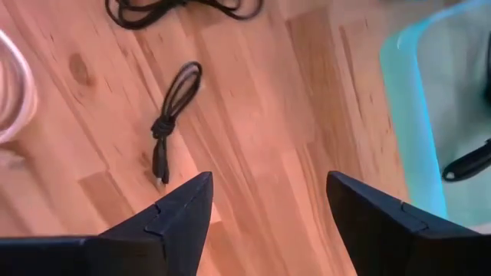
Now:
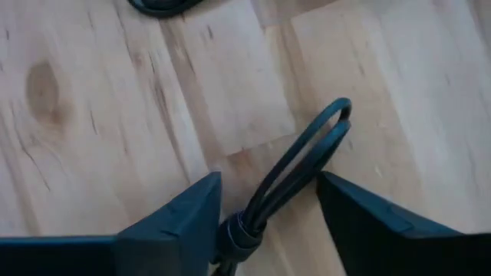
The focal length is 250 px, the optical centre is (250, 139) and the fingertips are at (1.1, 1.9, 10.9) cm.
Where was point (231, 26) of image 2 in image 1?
[170, 34]
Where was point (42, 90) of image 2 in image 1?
[78, 69]
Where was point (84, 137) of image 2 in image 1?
[106, 93]
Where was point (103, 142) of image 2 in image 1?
[116, 96]
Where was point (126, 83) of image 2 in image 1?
[121, 64]
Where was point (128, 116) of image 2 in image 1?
[125, 82]
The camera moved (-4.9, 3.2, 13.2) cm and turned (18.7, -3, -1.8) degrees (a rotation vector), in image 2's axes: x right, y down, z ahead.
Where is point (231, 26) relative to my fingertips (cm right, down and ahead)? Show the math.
Match in image 1: (170, 34)
Lens distortion: small
Without the rotation = (170, 34) rotated by (-18.7, 3, 1.8) degrees = (192, 120)
Shift in y = 120 - 26 = 94 px
Pixels from centre = 120 - 139 = -19 px
Depth = (focal length * move down - pixels from centre * move ahead) / shift = (250 * 3.2 - (-19) * 13.2) / 94 = (800 - (-250.8)) / 94 = 1050.8 / 94 = 11.2 cm
Right of the camera = (x - centre x) * depth / focal length = (231 - 250) * 11.2 / 250 = -0.9 cm
Down from the camera = (y - centre y) * depth / focal length = (26 - 139) * 11.2 / 250 = -5.1 cm
From the fingertips = (right, down, depth) - fingertips = (-0.9, -5.1, 11.2) - (1.1, 1.9, 10.9) = (-2.0, -7.0, 0.3) cm
Would closing now pinch that exact spot? no
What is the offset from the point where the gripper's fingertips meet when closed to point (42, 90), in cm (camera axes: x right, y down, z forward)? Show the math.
Match in image 1: (78, 69)
Lens distortion: small
Without the rotation = (78, 69) rotated by (-18.7, 3, 1.8) degrees = (104, 148)
Shift in x = 104 - 42 = 62 px
Pixels from centre = 104 - 250 = -146 px
Depth = (focal length * move right - pixels from centre * move ahead) / shift = (250 * (-4.9) - (-146) * 13.2) / 62 = (-1225 - (-1927.2)) / 62 = 702.2 / 62 = 11.3 cm
Right of the camera = (x - centre x) * depth / focal length = (42 - 250) * 11.3 / 250 = -9.4 cm
Down from the camera = (y - centre y) * depth / focal length = (90 - 139) * 11.3 / 250 = -2.2 cm
From the fingertips = (right, down, depth) - fingertips = (-9.4, -2.2, 11.3) - (1.1, 1.9, 10.9) = (-10.5, -4.1, 0.4) cm
Would closing now pinch that exact spot? no
